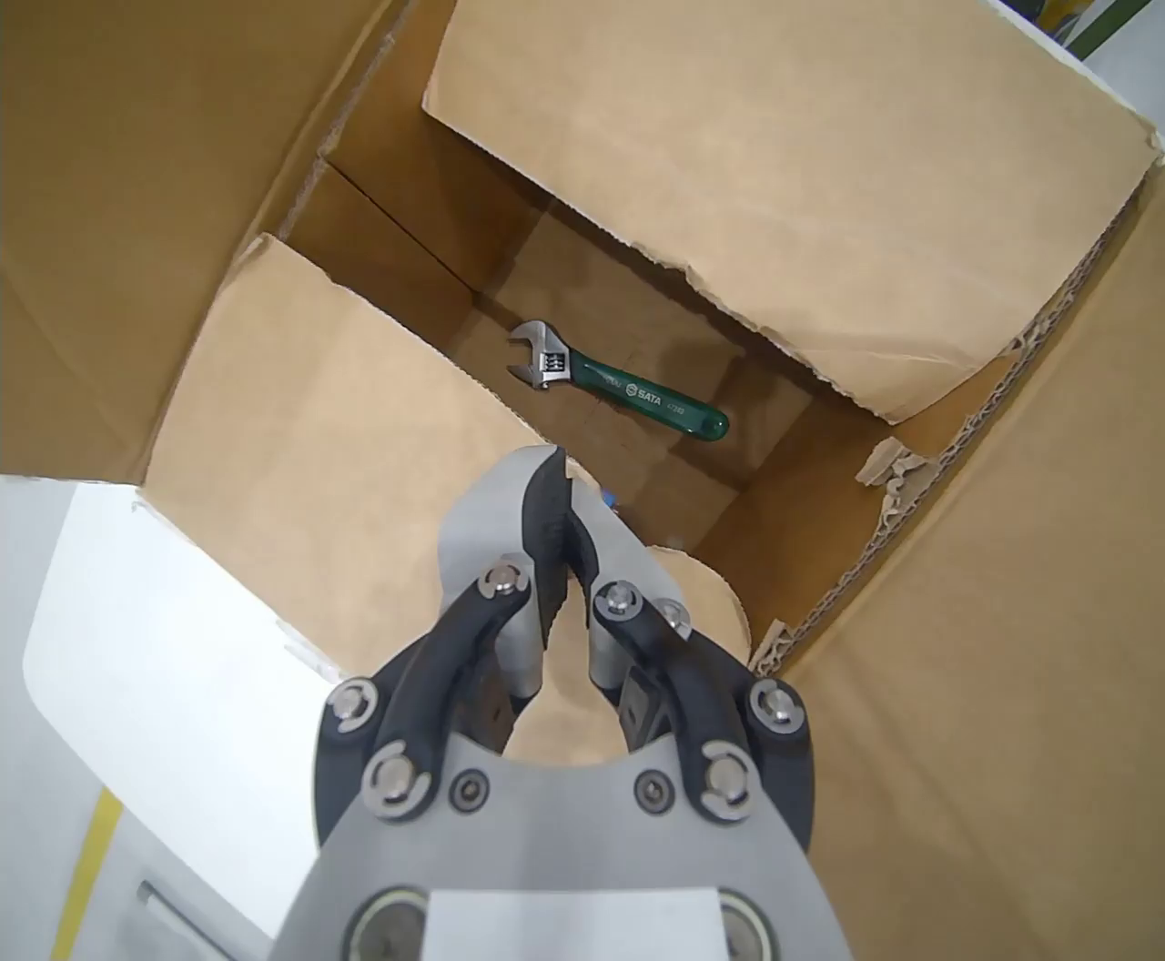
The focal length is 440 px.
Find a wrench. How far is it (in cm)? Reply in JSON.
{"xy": [552, 361], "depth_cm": 29.6}
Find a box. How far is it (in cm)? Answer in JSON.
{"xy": [151, 155], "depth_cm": 11.3}
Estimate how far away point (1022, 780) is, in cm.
10.7
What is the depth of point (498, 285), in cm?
30.1
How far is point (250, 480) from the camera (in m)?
0.160
